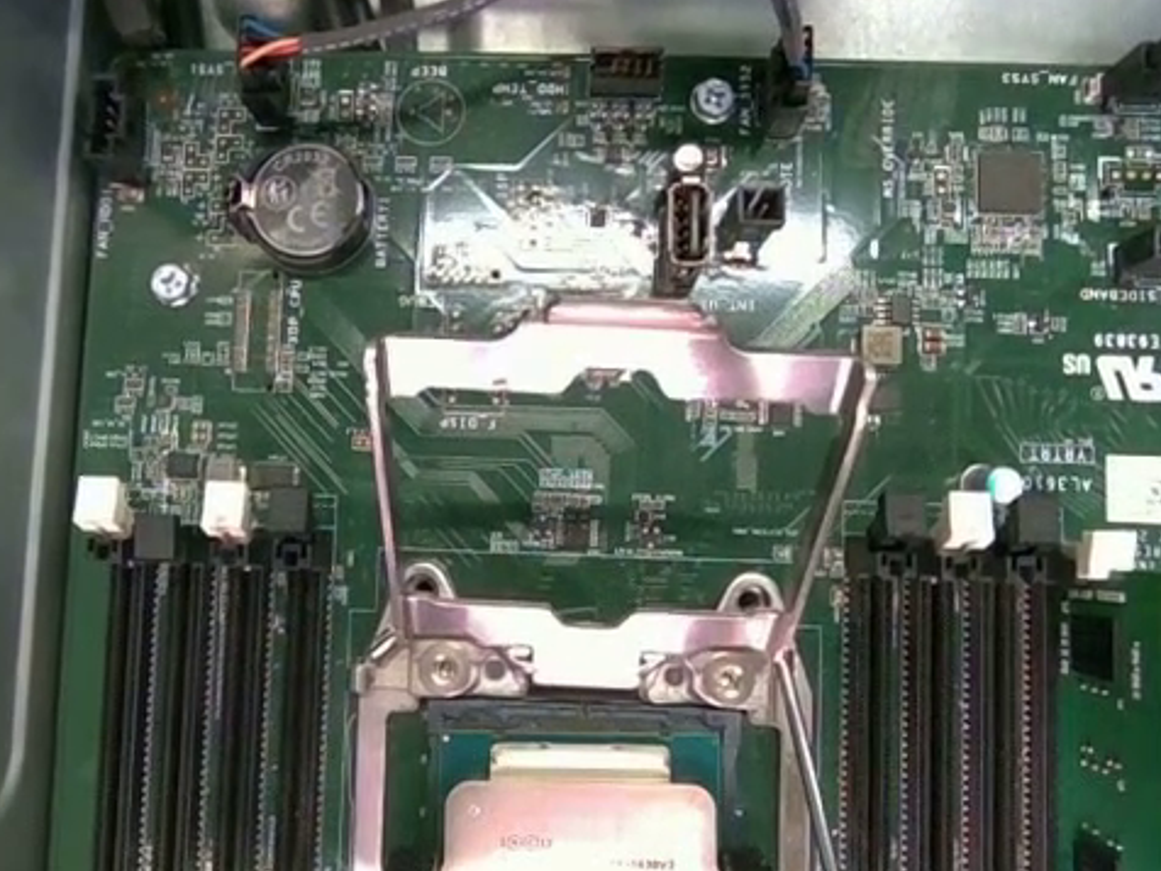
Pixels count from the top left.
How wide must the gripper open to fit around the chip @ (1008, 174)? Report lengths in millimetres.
11 mm
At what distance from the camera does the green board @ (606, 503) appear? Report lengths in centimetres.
17 cm
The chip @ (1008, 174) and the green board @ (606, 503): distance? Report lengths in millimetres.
91 mm
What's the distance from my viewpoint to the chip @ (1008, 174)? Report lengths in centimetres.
17 cm
